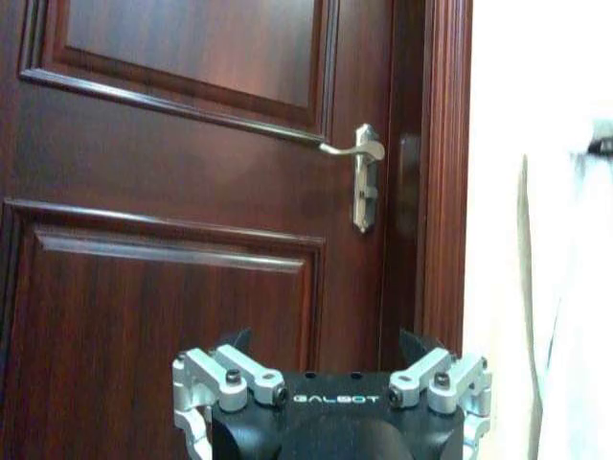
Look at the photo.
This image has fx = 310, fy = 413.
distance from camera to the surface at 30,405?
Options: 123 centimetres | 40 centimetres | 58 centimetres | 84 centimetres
40 centimetres
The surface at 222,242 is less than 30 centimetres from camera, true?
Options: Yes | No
No
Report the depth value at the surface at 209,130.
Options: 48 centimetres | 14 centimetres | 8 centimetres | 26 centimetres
48 centimetres
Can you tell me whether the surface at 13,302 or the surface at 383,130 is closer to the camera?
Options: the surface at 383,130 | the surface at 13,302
the surface at 13,302
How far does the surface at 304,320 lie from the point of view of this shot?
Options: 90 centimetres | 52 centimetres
52 centimetres
